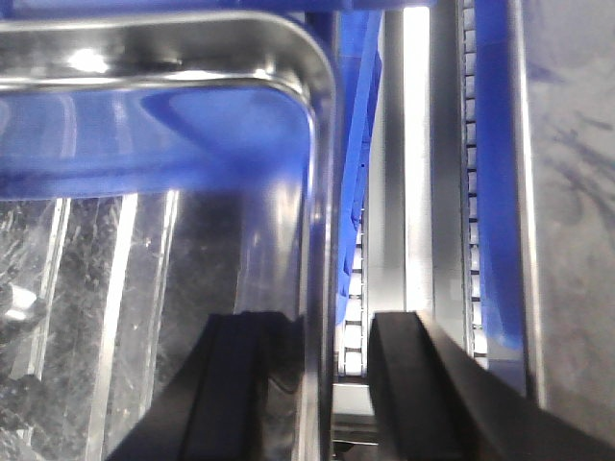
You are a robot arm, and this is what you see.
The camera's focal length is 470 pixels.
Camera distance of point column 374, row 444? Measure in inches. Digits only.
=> 17.3
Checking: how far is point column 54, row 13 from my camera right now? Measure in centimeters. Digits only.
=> 15.1
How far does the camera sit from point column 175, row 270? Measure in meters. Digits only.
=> 0.170
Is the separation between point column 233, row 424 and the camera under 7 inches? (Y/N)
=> Y
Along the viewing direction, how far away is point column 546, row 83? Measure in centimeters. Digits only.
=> 10.6
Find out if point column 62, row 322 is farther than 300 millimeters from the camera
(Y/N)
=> N
